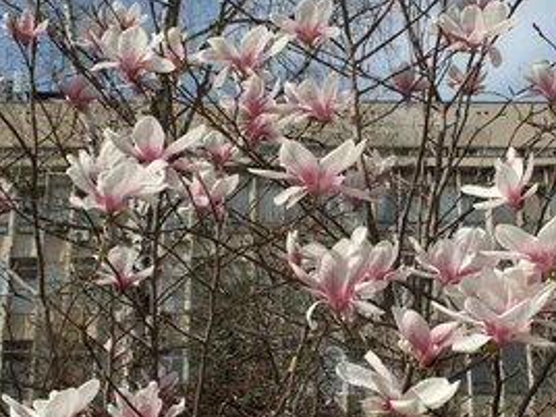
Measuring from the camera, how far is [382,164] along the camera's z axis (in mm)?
2329

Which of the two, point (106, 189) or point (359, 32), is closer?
point (106, 189)

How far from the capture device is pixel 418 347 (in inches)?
54.9

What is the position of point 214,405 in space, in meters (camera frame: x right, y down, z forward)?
(-0.19, 0.60, 3.43)

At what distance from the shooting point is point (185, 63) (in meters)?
2.13

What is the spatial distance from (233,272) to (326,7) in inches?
216

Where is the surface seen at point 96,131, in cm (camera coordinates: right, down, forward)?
(-52, -22, 321)

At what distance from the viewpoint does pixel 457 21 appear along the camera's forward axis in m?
2.03

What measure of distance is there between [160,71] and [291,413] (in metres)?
0.92

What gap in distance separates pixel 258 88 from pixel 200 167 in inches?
7.3

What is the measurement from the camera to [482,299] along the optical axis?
134 centimetres

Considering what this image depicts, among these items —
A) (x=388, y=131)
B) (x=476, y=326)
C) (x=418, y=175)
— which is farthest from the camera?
(x=388, y=131)

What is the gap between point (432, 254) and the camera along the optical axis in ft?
4.94

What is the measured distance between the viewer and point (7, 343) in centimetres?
284

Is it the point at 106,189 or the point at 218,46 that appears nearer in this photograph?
the point at 106,189

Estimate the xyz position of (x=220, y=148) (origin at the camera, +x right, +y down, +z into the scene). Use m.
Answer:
(-0.11, -0.12, 2.14)

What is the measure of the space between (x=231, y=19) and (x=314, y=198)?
1591mm

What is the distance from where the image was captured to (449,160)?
2.34m

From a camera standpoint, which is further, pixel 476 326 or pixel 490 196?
pixel 490 196

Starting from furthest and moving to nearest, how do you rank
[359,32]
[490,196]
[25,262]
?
1. [25,262]
2. [359,32]
3. [490,196]

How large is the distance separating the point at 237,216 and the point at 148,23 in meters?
0.77

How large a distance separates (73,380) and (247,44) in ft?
6.21

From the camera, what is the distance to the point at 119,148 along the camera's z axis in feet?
5.47
